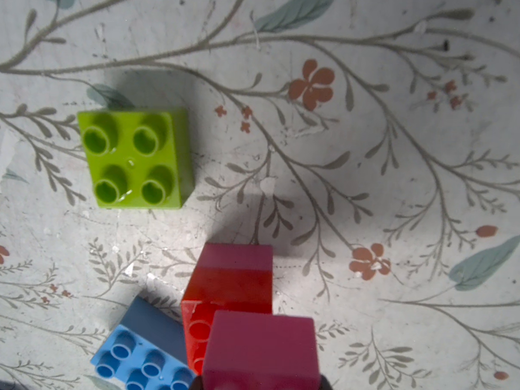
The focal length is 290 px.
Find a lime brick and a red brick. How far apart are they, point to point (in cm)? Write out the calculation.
Lime brick: pixel (135, 157), depth ≈ 9.9 cm
Red brick: pixel (226, 295), depth ≈ 10.3 cm
Gap across the image ≈ 5.5 cm
Depth gap = 10.3 - 9.9 = 0.4 cm
Distance = √(gap across the image² + depth gap²) = √(5.5² + 0.4²) = 5.5 cm
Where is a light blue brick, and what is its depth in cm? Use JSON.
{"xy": [145, 358], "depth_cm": 13.6}
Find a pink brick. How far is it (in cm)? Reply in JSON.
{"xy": [259, 349], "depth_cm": 8.2}
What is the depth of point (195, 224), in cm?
13.0
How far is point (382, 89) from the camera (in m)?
0.105
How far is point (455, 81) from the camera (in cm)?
10.3
